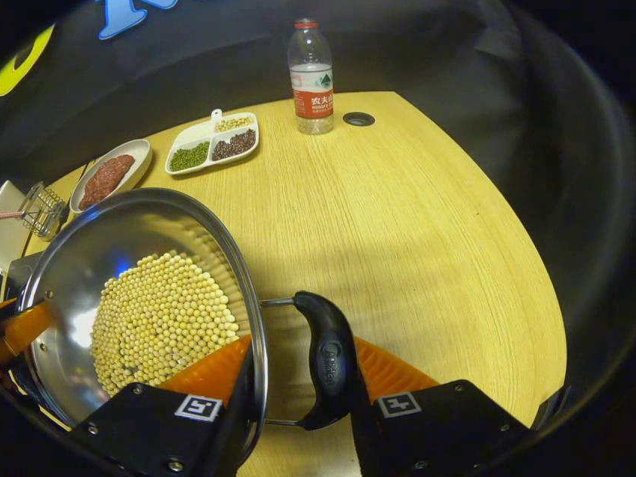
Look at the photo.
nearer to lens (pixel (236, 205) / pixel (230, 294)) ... Pixel (230, 294).
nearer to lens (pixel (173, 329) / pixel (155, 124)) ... Pixel (173, 329).
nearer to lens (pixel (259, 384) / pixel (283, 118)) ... Pixel (259, 384).
